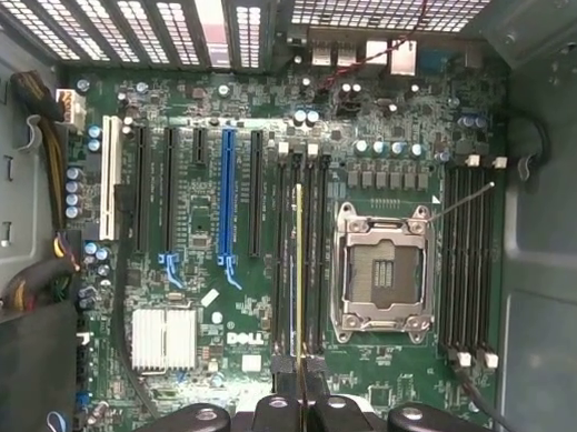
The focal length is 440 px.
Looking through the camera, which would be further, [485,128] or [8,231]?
[485,128]

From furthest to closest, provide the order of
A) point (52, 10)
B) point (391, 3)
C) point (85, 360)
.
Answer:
point (85, 360) > point (391, 3) > point (52, 10)

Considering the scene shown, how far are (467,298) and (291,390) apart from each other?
24.2 centimetres

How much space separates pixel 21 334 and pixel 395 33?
0.944 feet

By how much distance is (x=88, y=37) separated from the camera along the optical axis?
0.266 m

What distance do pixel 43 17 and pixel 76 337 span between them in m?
0.195

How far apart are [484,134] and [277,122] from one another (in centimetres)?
15.6

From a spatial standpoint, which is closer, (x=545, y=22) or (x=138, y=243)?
(x=545, y=22)

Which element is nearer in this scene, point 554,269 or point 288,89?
point 554,269

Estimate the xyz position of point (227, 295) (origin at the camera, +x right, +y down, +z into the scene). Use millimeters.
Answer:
(-45, 58, 316)

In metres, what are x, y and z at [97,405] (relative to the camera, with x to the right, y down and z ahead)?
(-0.138, 0.137, 0.305)

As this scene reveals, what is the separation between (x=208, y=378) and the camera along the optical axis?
1.026ft

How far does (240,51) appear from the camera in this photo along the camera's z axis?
0.284 meters

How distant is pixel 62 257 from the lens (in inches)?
10.01

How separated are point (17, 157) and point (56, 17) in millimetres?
84

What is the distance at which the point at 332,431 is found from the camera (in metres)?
0.094

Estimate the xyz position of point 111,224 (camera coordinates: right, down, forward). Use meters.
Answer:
(-0.122, 0.006, 0.298)

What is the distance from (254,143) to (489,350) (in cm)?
22.8

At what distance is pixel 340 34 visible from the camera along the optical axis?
29.9 cm

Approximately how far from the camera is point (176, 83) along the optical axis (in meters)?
0.319

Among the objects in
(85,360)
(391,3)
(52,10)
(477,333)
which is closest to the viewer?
(52,10)

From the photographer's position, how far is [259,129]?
321mm

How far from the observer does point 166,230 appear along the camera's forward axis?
31.0cm
